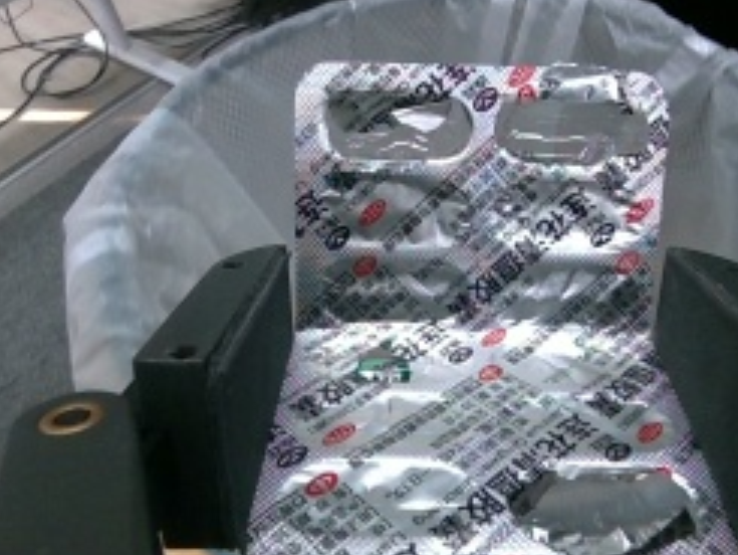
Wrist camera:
Say how much deeper the spot at pixel column 266, row 215 sits than the spot at pixel column 468, row 227. Give it in mm. Roughly 166 millimeters farther from the camera.
Distance of the spot at pixel column 625, row 203 relative to the spot at pixel column 266, row 215 (mm)? Roughly 194 millimeters in a straight line.
Between the spot at pixel column 468, row 227 and the spot at pixel column 522, row 478, what's the distance (mm)? roughly 50 millimeters
Compute the depth of the spot at pixel column 350, row 456 in camera coordinates. Give it in mm. Depth: 98 millimeters.
Estimate how far from the lens the spot at pixel column 417, row 85 is. Give it in mm. I'd estimate 123 millimeters.
How do the spot at pixel column 625, row 203 and the spot at pixel column 522, row 478 compare, which is closer to the camera? The spot at pixel column 522, row 478 sits closer.
Find the distance between the spot at pixel column 606, row 143 and the spot at pixel column 417, row 85. Give it in mm. It comes to 38 millimeters.
